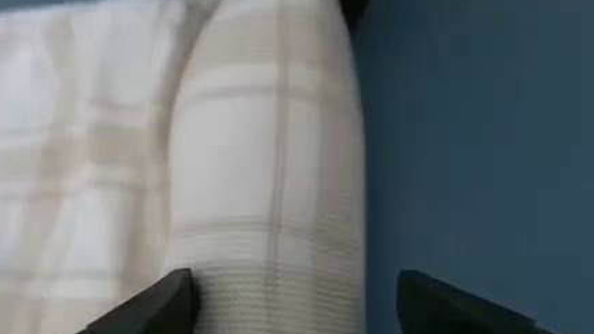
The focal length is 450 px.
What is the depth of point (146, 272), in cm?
16.5
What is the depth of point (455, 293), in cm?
9.0
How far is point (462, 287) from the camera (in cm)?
15.4
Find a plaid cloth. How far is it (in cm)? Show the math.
Pixel: (268, 140)
Edge pixels: (170, 218), (362, 215)
Apparent size = sqrt((362 - 170)**2 + (218 - 215)**2) = 192 px
Actual size ~ 5.3 cm
Depth = focal length * actual size / apparent size = 450 * 5.3 / 192 = 12.4 cm
